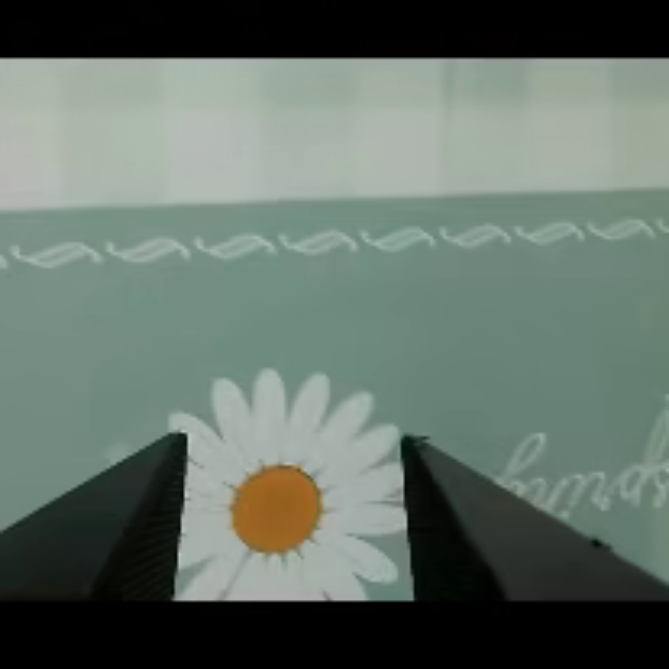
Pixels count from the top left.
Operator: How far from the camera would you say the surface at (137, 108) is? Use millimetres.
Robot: 302 millimetres
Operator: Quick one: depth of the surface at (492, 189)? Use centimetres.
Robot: 33.8 centimetres
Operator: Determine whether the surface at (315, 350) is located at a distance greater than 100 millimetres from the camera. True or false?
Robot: true
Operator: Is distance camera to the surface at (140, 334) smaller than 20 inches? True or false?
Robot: true
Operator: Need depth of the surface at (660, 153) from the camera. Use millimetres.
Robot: 356 millimetres
